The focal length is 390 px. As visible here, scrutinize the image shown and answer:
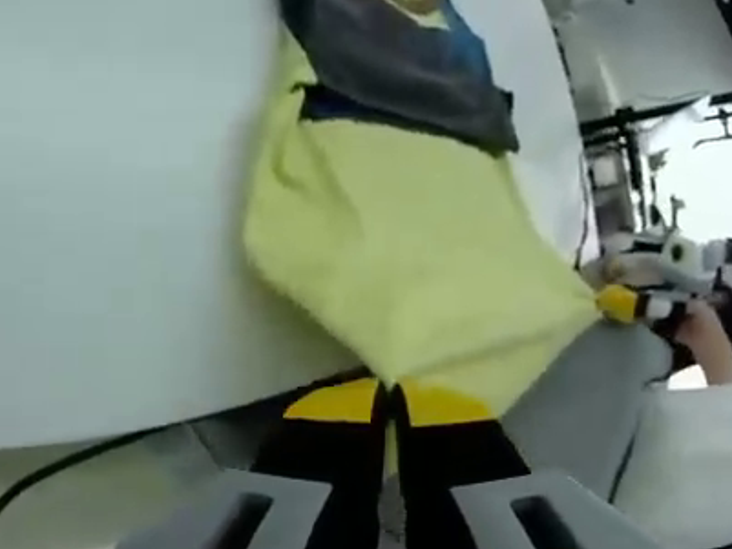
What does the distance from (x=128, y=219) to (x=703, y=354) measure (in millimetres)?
608

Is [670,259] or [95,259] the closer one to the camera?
[95,259]

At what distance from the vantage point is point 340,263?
8.26 inches

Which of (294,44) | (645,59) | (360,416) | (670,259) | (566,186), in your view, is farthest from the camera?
(645,59)

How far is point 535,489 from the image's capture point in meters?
0.059

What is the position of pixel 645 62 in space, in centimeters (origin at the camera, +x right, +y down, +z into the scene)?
(348.2, -249.5, 332.7)

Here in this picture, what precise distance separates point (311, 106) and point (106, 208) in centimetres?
13.5

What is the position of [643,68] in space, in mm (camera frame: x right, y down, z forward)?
(3451, -2424, 3362)

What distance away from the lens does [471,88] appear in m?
0.355

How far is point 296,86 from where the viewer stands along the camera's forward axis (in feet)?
0.668

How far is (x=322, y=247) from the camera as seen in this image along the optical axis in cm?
21.0

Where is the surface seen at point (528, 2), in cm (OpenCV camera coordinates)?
(37.5, -61.7, 67.2)

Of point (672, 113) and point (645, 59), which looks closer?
point (672, 113)

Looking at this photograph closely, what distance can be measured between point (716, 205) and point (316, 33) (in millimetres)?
4534

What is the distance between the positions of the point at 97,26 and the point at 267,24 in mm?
112

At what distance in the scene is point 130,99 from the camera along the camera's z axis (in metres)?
0.148

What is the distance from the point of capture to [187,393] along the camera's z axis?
0.551 ft

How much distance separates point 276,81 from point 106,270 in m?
0.146

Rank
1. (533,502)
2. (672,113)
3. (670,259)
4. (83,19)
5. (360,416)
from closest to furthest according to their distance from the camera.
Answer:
1. (533,502)
2. (360,416)
3. (83,19)
4. (670,259)
5. (672,113)

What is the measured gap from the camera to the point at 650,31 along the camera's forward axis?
3.144m

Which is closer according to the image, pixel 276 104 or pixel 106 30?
pixel 106 30

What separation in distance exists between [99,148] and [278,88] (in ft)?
0.364

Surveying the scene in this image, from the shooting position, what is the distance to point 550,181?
0.571m
